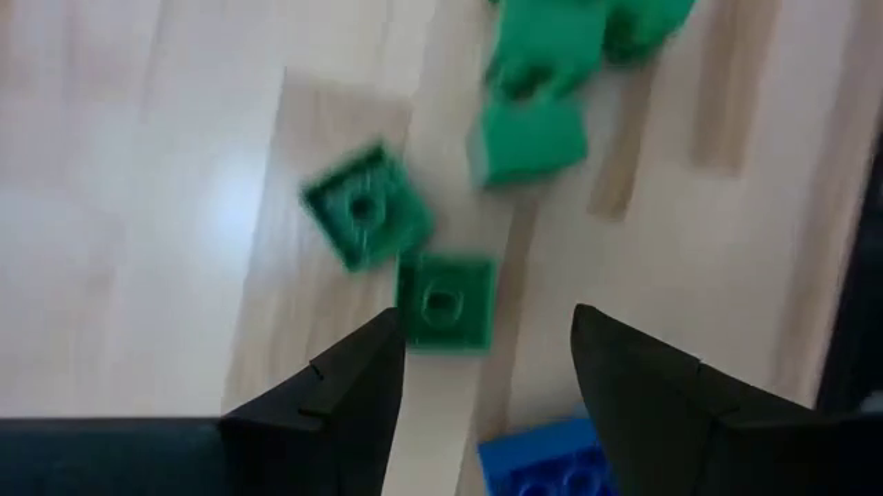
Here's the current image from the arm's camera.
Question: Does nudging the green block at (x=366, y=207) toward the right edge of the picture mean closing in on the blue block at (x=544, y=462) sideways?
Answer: yes

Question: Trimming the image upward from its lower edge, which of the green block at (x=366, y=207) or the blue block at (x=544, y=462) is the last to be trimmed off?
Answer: the green block

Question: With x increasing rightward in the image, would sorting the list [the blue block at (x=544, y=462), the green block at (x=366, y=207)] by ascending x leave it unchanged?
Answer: no

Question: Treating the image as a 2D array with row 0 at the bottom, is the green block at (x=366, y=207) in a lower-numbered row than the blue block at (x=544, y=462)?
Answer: no

